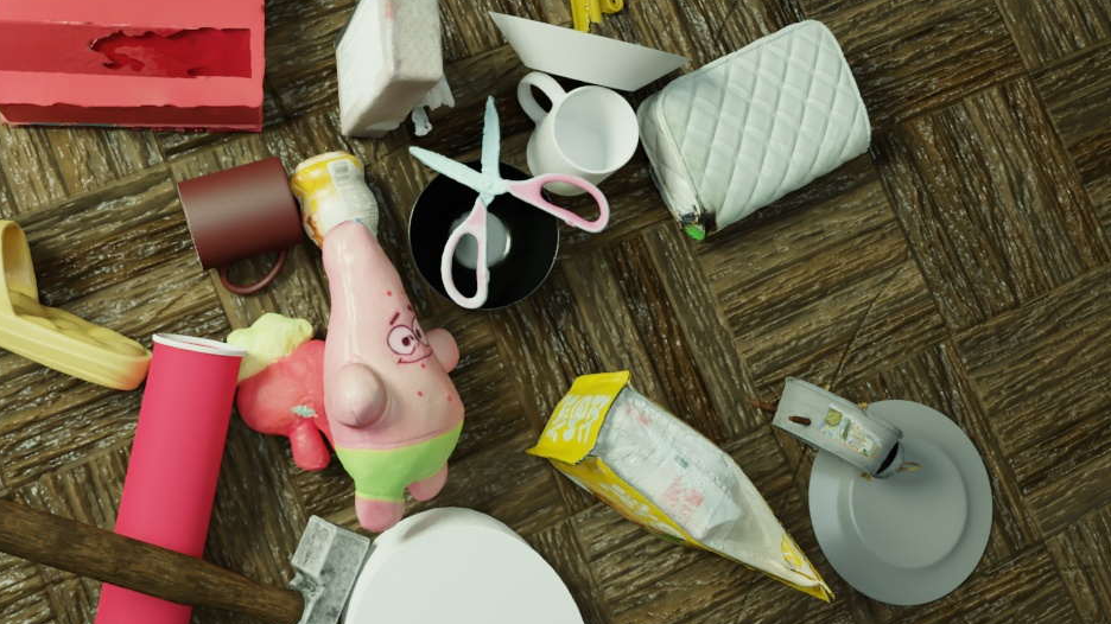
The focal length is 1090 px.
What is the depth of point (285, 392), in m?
0.848
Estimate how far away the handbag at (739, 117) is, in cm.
97.0
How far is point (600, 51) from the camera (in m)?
0.890
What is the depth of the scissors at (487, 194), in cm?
87.3
